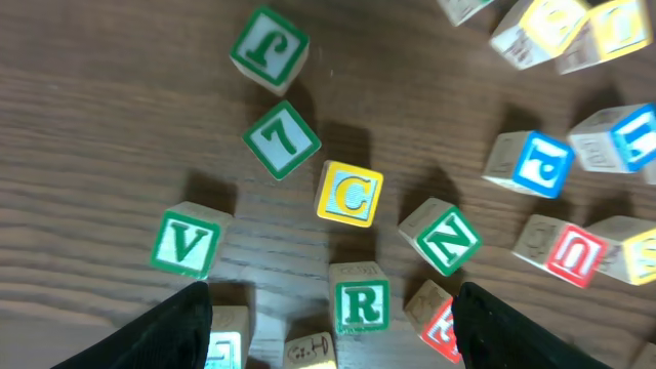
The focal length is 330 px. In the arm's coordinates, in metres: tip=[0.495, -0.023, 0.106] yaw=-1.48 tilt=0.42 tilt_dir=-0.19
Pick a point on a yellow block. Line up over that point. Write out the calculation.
Yellow block: pixel (352, 185)
Going straight down, the gripper lands at: (307, 230)
Gap right in the picture ≈ 0.022 m
Gap up in the picture ≈ 0.029 m
Picture right, in the arm's axes = (cos(yaw), sin(yaw)) = (cos(-1.48), sin(-1.48)) = (0.091, -0.996)
Picture up, in the arm's axes = (-sin(yaw), cos(yaw)) = (0.996, 0.091)
Move = gap right × picture right + gap up × picture up = 0.022 × (0.091, -0.996) + 0.029 × (0.996, 0.091) = (0.031, -0.019) m
Goal = tip + move = (0.495, -0.023) + (0.031, -0.019) = (0.526, -0.042) m
Length of the move = √(0.031² + (-0.019)²) = 0.036 m
Lined up to begin with (within 0.02 m)? 0.036 ≥ 0.02, so no
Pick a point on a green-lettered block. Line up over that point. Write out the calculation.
Green-lettered block: pixel (195, 224)
Going straight down, the gripper lands at: (307, 230)
Gap right in the picture ≈ -0.057 m
Gap up in the picture ≈ 0.009 m
Picture right, in the arm's axes = (cos(yaw), sin(yaw)) = (cos(-1.48), sin(-1.48)) = (0.091, -0.996)
Picture up, in the arm's axes = (-sin(yaw), cos(yaw)) = (0.996, 0.091)
Move = gap right × picture right + gap up × picture up = -0.057 × (0.091, -0.996) + 0.009 × (0.996, 0.091) = (0.004, 0.058) m
Goal = tip + move = (0.495, -0.023) + (0.004, 0.058) = (0.499, 0.035) m
Length of the move = √(0.004² + 0.058²) = 0.058 m
Lined up to begin with (within 0.02 m)? 0.058 ≥ 0.02, so no
